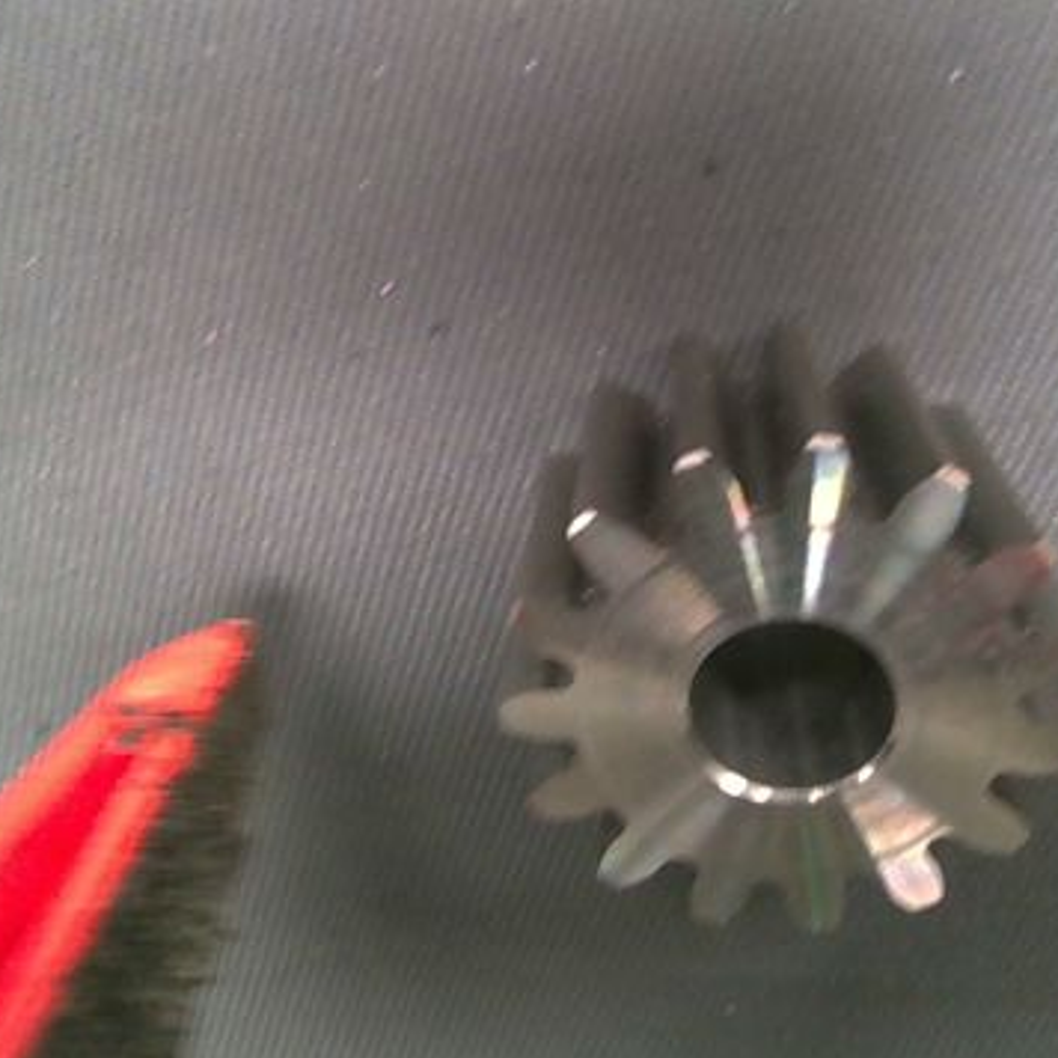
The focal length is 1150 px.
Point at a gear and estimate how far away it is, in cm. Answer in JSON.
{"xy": [794, 634], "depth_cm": 8.0}
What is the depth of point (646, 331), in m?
0.097
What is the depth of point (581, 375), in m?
0.099
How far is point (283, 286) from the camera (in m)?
0.098
